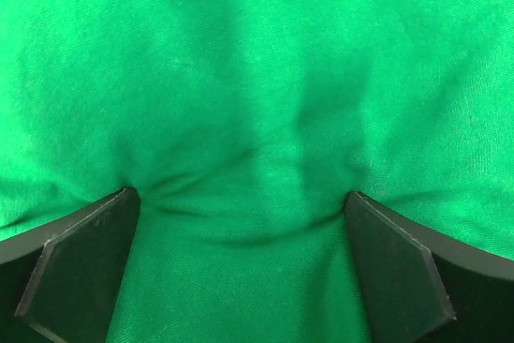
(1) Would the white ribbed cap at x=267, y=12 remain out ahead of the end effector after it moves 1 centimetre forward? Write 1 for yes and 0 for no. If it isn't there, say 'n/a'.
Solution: n/a
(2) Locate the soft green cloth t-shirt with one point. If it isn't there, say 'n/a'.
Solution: x=242, y=53
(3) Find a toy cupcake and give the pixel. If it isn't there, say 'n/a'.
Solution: n/a
